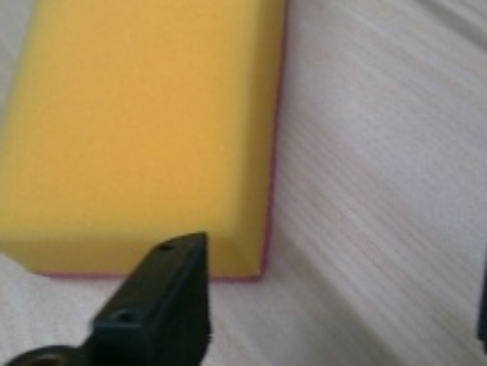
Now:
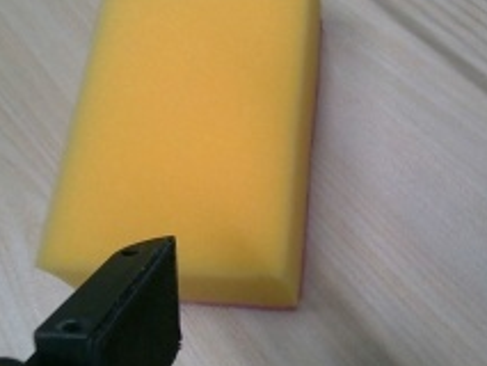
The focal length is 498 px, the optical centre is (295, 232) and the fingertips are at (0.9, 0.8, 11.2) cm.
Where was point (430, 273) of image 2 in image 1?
[409, 236]
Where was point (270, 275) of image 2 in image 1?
[230, 246]
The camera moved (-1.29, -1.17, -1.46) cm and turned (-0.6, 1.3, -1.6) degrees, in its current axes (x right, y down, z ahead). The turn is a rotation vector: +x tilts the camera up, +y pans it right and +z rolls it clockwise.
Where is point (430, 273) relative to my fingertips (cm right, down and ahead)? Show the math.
Match in image 1: (409, 236)
Lens distortion: small
Without the rotation = (409, 236) rotated by (0.6, -1.3, 1.6) degrees = (397, 234)
Shift in y = 234 − 273 = -39 px
Pixels from centre = 234 − 232 = 2 px
Depth = (focal length × move down − pixels from centre × move ahead) / shift = (498 × (-1.17) − 2 × (-1.46)) / (-39) = (-582.66 − (-2.92)) / (-39) = -579.74 / (-39) = 14.9 cm
Right of the camera = (x − centre x) × depth / focal length = (430 − 295) × 14.9 / 498 = 4.0 cm
Down from the camera = (y − centre y) × depth / focal length = (273 − 232) × 14.9 / 498 = 1.2 cm
Offset = (right, down, depth) − fingertips = (4.0, 1.2, 14.9) − (0.9, 0.8, 11.2) = (3.1, 0.4, 3.7) cm
Would closing now pinch that exact spot? no
